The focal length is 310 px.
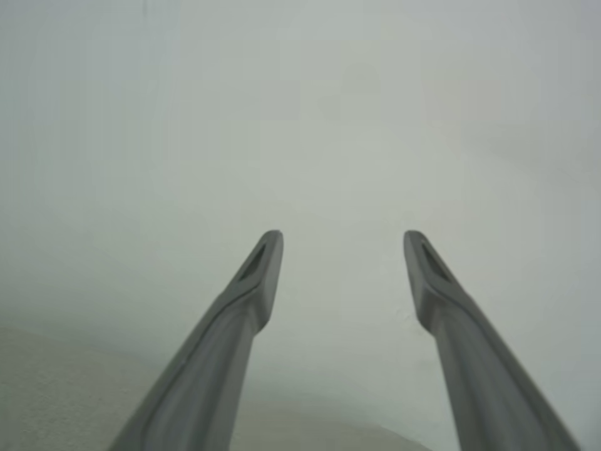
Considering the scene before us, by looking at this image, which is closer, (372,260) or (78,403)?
(78,403)

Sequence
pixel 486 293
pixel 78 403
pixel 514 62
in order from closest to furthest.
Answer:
pixel 78 403 → pixel 514 62 → pixel 486 293

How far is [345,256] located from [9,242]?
62.5 cm

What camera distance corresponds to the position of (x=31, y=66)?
1.823ft

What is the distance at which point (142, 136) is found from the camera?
55.8cm

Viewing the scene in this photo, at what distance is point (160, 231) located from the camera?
1.909 feet

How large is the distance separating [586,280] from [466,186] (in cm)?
31.4

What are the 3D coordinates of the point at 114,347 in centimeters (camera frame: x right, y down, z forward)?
(-35.4, 23.3, 62.2)

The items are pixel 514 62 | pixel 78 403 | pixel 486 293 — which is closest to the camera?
pixel 78 403

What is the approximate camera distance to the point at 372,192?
0.54 m

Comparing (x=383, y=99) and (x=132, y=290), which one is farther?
(x=132, y=290)

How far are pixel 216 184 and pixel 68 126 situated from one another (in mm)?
274

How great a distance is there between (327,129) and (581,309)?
1.997 ft

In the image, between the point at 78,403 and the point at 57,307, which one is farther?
the point at 57,307

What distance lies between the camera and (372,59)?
496 millimetres

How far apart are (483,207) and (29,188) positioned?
0.82m

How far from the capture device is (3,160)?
589mm

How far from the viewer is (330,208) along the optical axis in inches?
21.58

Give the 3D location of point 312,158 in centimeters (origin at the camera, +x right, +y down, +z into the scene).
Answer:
(2.2, -11.9, 53.6)

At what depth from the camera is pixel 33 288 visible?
0.62m

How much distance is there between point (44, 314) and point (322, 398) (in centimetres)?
56.0

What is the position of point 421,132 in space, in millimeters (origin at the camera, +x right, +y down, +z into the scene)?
(209, -163, 509)

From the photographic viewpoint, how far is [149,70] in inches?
21.16
